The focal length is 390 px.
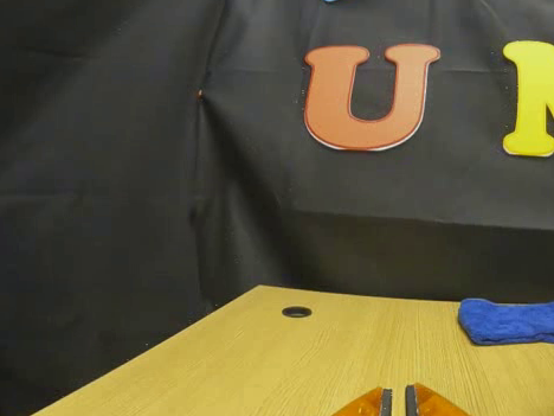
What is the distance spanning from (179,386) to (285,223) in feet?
1.685

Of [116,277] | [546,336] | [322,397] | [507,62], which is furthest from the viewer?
[116,277]

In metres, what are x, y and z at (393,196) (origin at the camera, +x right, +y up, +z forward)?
(0.229, 0.028, 0.713)

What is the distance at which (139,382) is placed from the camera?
0.357m

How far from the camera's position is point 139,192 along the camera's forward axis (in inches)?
31.26

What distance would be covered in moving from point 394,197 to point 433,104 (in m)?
0.234

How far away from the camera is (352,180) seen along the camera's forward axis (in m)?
0.754

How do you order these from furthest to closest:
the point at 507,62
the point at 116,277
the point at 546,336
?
the point at 116,277 > the point at 507,62 > the point at 546,336

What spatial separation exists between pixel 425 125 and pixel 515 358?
52.7 centimetres

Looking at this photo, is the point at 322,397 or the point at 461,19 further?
the point at 461,19

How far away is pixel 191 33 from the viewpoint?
2.834 ft

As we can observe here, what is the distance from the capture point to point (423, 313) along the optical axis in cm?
59.1

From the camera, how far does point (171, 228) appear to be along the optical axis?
0.857 metres

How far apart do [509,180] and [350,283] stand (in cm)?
40.2

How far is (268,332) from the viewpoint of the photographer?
0.529 m

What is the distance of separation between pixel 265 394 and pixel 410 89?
686 mm

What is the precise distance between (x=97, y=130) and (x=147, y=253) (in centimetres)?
31.5

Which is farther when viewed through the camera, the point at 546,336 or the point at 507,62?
the point at 507,62

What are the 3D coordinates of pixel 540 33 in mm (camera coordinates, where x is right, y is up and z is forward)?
(517, 448, 572)

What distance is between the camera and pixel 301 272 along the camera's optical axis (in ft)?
2.683

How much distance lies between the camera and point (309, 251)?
795 mm

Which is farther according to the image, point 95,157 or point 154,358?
point 95,157

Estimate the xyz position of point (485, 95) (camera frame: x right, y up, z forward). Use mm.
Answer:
(400, 269, 635)
